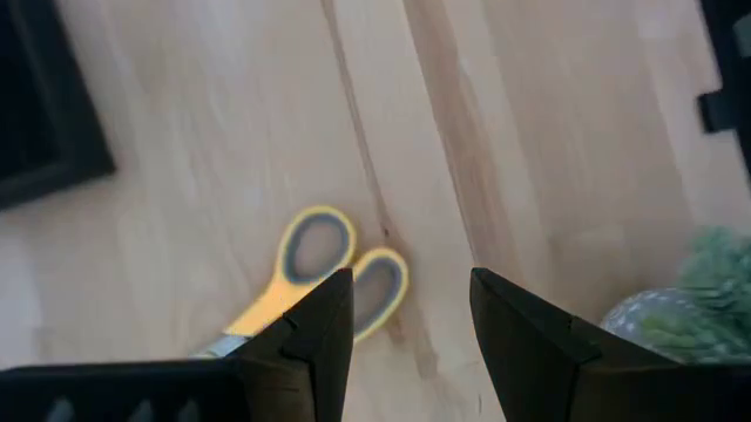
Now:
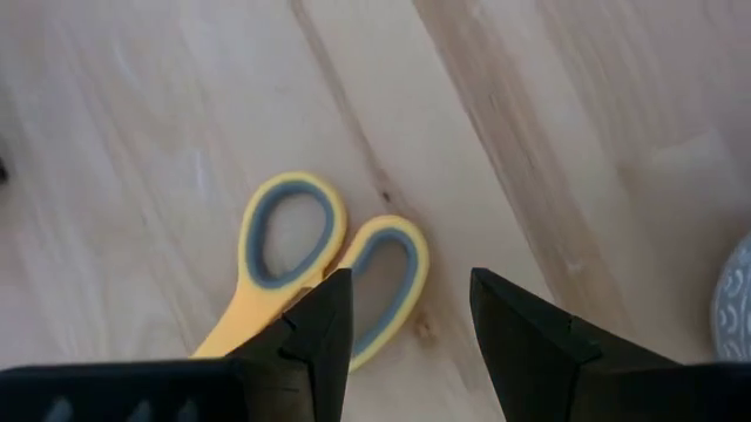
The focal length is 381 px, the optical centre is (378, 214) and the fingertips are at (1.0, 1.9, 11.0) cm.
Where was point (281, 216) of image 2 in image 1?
[311, 234]
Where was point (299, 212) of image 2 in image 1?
[324, 234]
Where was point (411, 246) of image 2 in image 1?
[398, 271]
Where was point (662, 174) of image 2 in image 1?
[578, 247]
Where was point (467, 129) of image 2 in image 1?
[451, 194]
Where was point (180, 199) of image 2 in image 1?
[240, 210]
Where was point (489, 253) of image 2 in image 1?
[450, 284]
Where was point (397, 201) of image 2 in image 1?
[393, 235]
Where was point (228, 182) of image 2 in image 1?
[277, 203]
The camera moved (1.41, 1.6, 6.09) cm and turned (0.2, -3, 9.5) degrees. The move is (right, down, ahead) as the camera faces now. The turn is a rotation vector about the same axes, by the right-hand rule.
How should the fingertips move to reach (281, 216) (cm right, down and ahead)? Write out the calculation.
Same point in image 1: (311, 234)
Lens distortion: small
Without the rotation = (311, 234) rotated by (-0.2, 3, -9.5) degrees = (336, 244)
Parallax in x = 336 - 281 = 55 px
Pixels from centre = 336 - 378 = -42 px
Depth = (focal length * move right - pixels from centre * move ahead) / parallax = (381 * 1.41 - (-42) * 6.09) / 55 = (537.21 - (-255.78)) / 55 = 792.99 / 55 = 14.4 cm
Right of the camera = (x - centre x) * depth / focal length = (281 - 378) * 14.4 / 381 = -3.7 cm
Down from the camera = (y - centre y) * depth / focal length = (216 - 214) * 14.4 / 381 = 0.1 cm
From the fingertips = (right, down, depth) - fingertips = (-3.7, 0.1, 14.4) - (1.0, 1.9, 11.0) = (-4.7, -1.8, 3.4) cm
Between the fingers? no
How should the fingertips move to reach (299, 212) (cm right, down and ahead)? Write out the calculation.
Same point in image 1: (324, 234)
Lens distortion: small
Without the rotation = (324, 234) rotated by (-0.2, 3, -9.5) degrees = (348, 242)
Parallax in x = 348 - 299 = 49 px
Pixels from centre = 348 - 378 = -30 px
Depth = (focal length * move right - pixels from centre * move ahead) / parallax = (381 * 1.41 - (-30) * 6.09) / 49 = (537.21 - (-182.7)) / 49 = 719.91 / 49 = 14.7 cm
Right of the camera = (x - centre x) * depth / focal length = (299 - 378) * 14.7 / 381 = -3.0 cm
Down from the camera = (y - centre y) * depth / focal length = (212 - 214) * 14.7 / 381 = -0.1 cm
From the fingertips = (right, down, depth) - fingertips = (-3.0, -0.1, 14.7) - (1.0, 1.9, 11.0) = (-4.0, -2.0, 3.7) cm
Between the fingers? no
